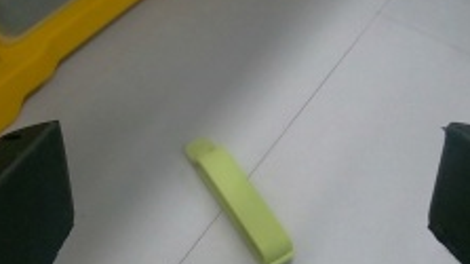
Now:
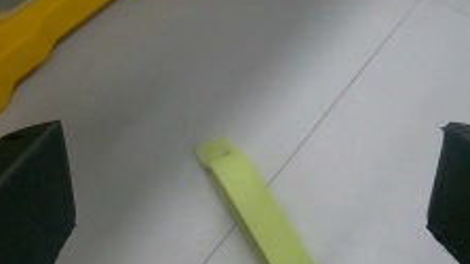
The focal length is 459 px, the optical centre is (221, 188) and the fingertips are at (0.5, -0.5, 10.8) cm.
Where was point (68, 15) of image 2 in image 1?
[70, 38]
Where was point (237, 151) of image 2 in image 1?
[220, 147]
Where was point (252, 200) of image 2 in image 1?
[236, 188]
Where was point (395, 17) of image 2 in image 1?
[354, 34]
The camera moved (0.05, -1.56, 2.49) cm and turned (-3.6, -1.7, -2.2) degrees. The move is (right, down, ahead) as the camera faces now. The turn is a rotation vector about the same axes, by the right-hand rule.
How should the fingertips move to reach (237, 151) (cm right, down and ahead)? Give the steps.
In image 1: (220, 147)
Lens distortion: small
Corrected for the turn = (220, 147) rotated by (3.6, 1.7, 2.2) degrees = (236, 118)
Disparity in y = 118 - 151 = -33 px
Pixels from centre = 118 - 188 = -70 px
Depth = (focal length × move down - pixels from centre × move ahead) / disparity = (459 × (-1.56) - (-70) × 2.49) / (-33) = (-716.04 - (-174.3)) / (-33) = -541.74 / (-33) = 16.4 cm
Right of the camera = (x - centre x) × depth / focal length = (237 - 221) × 16.4 / 459 = 0.6 cm
Down from the camera = (y - centre y) × depth / focal length = (151 - 188) × 16.4 / 459 = -1.3 cm
From the fingertips = (right, down, depth) - fingertips = (0.6, -1.3, 16.4) - (0.5, -0.5, 10.8) = (0.1, -0.8, 5.6) cm
Would the fingertips close on that exact spot? no
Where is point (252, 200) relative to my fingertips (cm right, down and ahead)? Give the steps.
In image 1: (236, 188)
Lens distortion: small
Corrected for the turn = (236, 188) rotated by (3.6, 1.7, 2.2) degrees = (250, 160)
Disparity in y = 160 - 200 = -40 px
Pixels from centre = 160 - 188 = -28 px
Depth = (focal length × move down - pixels from centre × move ahead) / disparity = (459 × (-1.56) - (-28) × 2.49) / (-40) = (-716.04 - (-69.72)) / (-40) = -646.32 / (-40) = 16.2 cm
Right of the camera = (x - centre x) × depth / focal length = (252 - 221) × 16.2 / 459 = 1.1 cm
Down from the camera = (y - centre y) × depth / focal length = (200 - 188) × 16.2 / 459 = 0.4 cm
From the fingertips = (right, down, depth) - fingertips = (1.1, 0.4, 16.2) - (0.5, -0.5, 10.8) = (0.6, 0.9, 5.4) cm
Would the fingertips close on that exact spot? no
